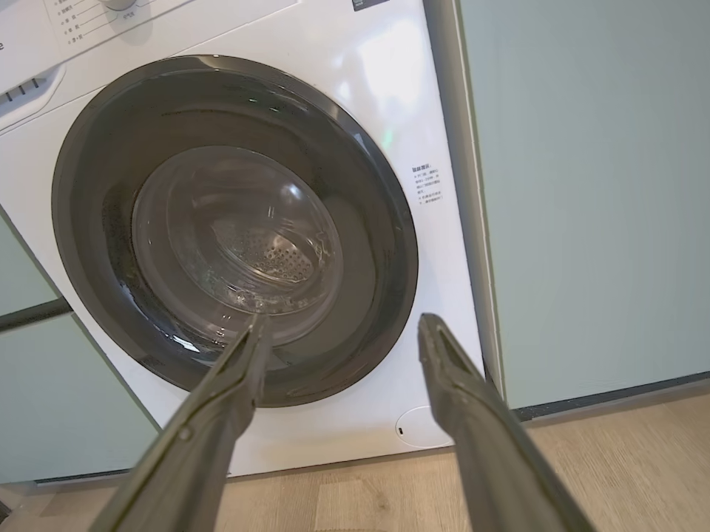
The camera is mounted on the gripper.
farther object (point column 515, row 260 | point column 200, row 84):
point column 515, row 260
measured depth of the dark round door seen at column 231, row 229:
20.6 inches
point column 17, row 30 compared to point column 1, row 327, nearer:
point column 17, row 30
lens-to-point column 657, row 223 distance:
20.2 inches
